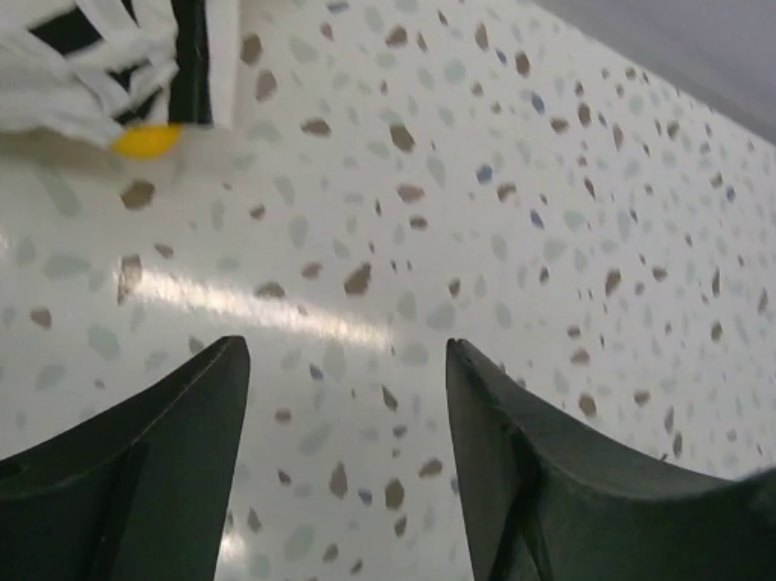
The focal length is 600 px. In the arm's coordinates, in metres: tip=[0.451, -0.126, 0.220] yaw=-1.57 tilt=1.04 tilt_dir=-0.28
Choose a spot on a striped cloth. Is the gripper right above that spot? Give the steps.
Striped cloth: pixel (0, 41)
Where the gripper would land: (198, 340)
Error right in the image ≈ -0.100 m
Error up in the image ≈ 0.127 m
Image right, in the arm's axes = (cos(yaw), sin(yaw)) = (cos(-1.57), sin(-1.57)) = (0.001, -1.000)
Image up, in the arm's axes = (-sin(yaw), cos(yaw)) = (1.000, 0.001)
Move = error right × image right + error up × image up = -0.100 × (0.001, -1.000) + 0.127 × (1.000, 0.001) = (0.127, 0.100) m
New position = tip + move = (0.451, -0.126) + (0.127, 0.100) = (0.578, -0.026) m
Length of the move = √(0.127² + 0.100²) = 0.162 m
Lined up (within 0.02 m)? 0.162 ≥ 0.02, so no
